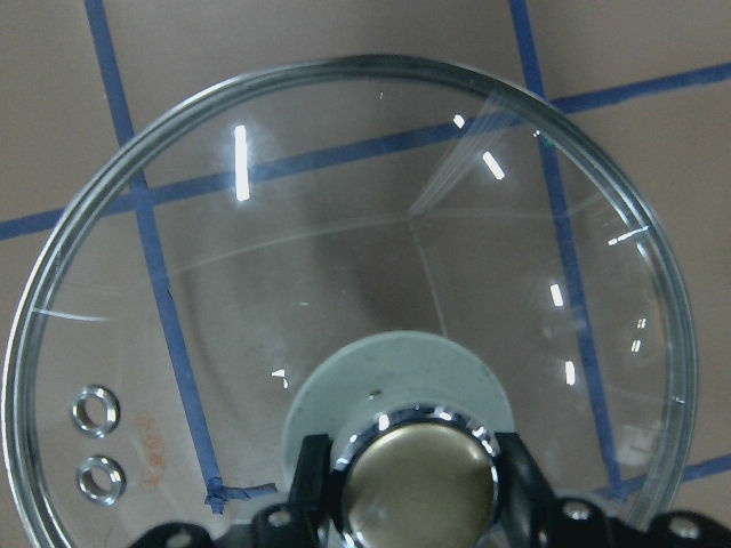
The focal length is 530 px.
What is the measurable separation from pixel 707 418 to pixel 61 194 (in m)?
0.408

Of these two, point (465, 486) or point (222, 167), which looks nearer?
point (465, 486)

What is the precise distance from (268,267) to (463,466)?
198 mm

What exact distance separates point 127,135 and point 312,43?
0.376 feet

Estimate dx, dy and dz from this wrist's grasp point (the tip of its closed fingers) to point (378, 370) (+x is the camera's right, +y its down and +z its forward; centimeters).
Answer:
(-0.9, -2.9, 0.1)

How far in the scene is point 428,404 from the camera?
0.142 metres

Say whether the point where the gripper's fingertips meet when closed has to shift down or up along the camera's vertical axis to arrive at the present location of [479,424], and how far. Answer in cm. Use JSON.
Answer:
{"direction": "up", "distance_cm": 1.8}

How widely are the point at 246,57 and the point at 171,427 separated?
0.216 metres

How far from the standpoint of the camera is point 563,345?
0.322 metres

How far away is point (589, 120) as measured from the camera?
0.312 m

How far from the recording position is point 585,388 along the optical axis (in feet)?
1.065

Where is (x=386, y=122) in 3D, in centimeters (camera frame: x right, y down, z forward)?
(0.9, -8.6, 30.4)

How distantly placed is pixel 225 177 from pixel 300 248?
0.058 metres

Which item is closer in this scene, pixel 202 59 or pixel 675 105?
pixel 202 59

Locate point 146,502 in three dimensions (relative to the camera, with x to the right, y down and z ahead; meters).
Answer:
(-0.132, 0.136, 0.311)

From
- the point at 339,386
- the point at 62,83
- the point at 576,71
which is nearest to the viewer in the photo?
the point at 339,386

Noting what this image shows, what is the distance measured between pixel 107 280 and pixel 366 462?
8.90 inches

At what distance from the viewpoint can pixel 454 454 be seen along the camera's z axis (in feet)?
0.443

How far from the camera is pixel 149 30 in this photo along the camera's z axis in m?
0.290

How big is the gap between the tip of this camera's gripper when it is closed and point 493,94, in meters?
0.127

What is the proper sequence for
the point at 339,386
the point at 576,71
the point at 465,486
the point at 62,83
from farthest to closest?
the point at 576,71 → the point at 62,83 → the point at 339,386 → the point at 465,486

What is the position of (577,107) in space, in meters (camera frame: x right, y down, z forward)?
(0.122, -0.097, 0.311)

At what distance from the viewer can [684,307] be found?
0.190 m

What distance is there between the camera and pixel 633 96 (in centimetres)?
31.3

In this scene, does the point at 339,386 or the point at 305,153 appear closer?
the point at 339,386

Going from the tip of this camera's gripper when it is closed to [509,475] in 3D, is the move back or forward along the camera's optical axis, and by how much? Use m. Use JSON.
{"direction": "back", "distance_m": 0.025}

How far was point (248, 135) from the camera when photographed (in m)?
0.299
